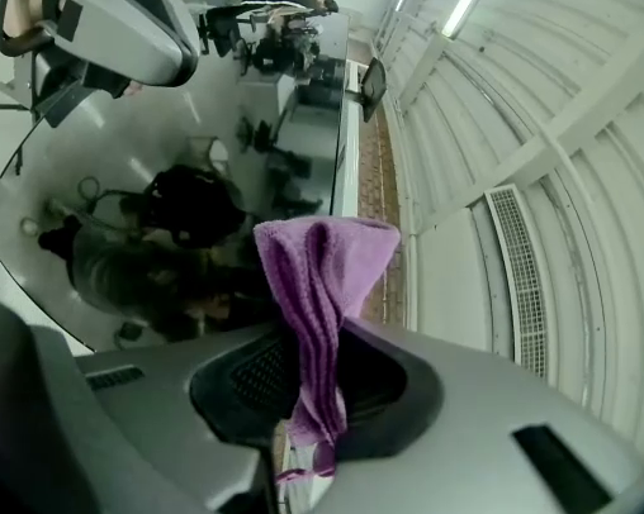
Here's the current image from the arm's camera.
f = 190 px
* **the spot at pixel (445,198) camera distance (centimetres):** 141.9
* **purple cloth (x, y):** (322,275)
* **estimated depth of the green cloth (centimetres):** Not in the image
